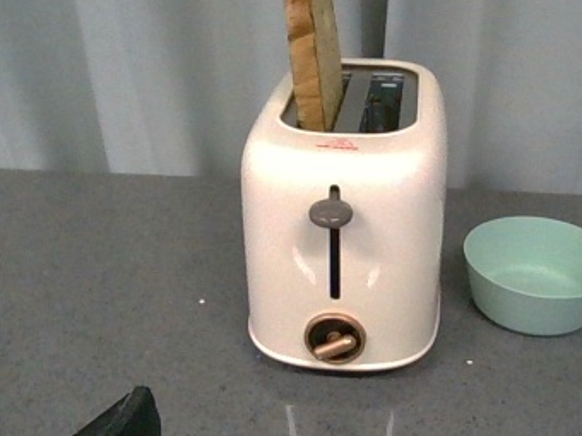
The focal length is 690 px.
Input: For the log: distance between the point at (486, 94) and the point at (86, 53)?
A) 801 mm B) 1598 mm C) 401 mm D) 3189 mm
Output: C)
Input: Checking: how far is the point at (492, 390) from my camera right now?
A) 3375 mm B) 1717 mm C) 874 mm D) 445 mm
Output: D)
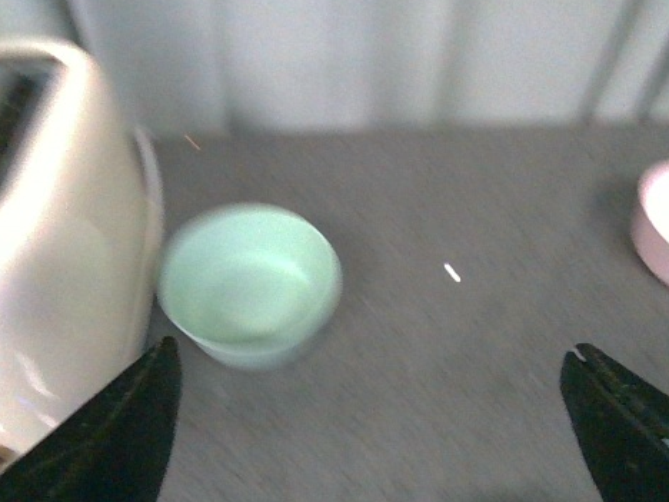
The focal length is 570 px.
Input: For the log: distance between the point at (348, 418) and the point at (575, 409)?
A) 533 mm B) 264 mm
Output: B)
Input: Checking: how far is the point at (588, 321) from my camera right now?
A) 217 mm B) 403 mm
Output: B)
